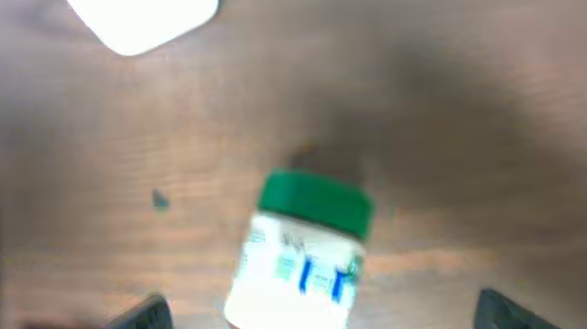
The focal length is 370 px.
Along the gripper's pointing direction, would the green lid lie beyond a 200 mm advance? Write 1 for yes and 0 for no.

0

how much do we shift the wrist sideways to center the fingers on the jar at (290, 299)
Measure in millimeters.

13 mm to the left.

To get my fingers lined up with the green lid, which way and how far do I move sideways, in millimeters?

7 mm to the left.

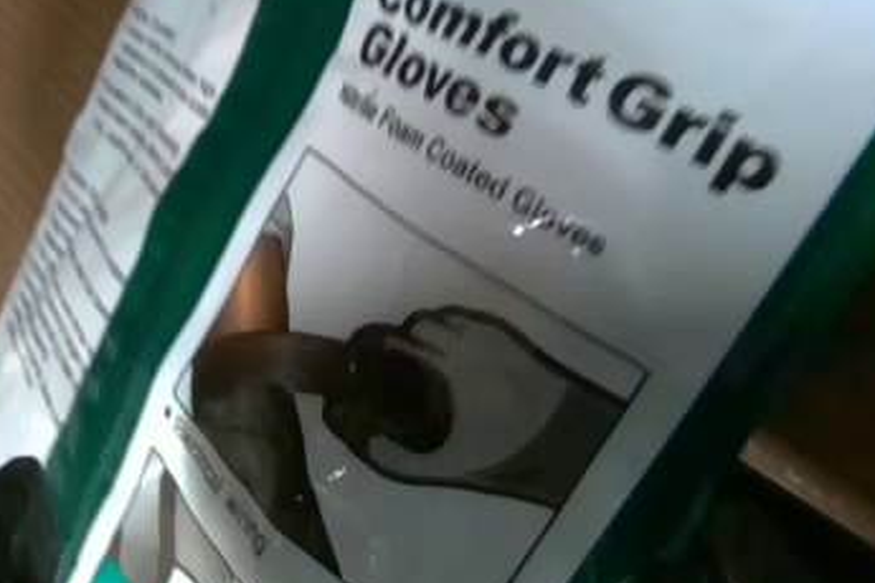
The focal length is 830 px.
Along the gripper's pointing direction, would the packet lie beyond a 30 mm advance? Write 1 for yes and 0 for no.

0

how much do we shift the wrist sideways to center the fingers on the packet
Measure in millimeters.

25 mm to the right.

